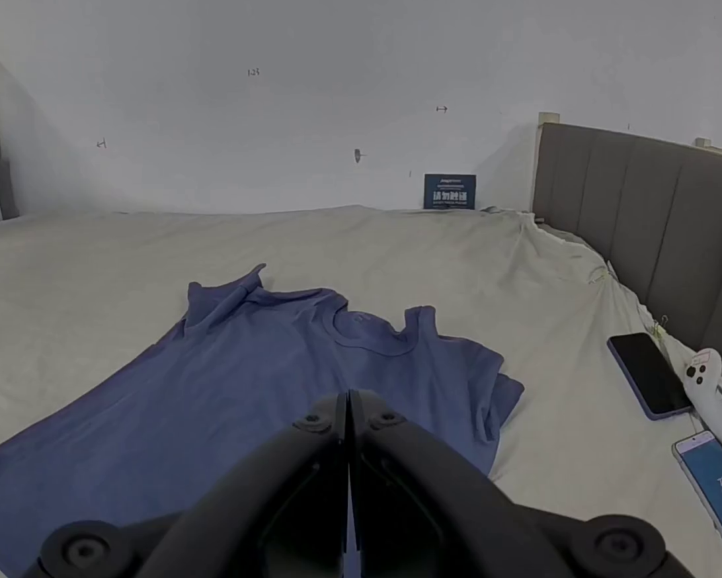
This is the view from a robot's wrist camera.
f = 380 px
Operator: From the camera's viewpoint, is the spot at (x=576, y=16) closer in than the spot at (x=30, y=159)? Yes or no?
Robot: yes
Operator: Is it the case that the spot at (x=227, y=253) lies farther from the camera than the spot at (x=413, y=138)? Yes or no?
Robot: no
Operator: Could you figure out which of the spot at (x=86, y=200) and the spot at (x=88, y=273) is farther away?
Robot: the spot at (x=86, y=200)
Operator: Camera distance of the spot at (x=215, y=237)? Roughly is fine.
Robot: 937 millimetres
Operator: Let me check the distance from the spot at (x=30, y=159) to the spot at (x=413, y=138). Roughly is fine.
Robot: 1628 millimetres
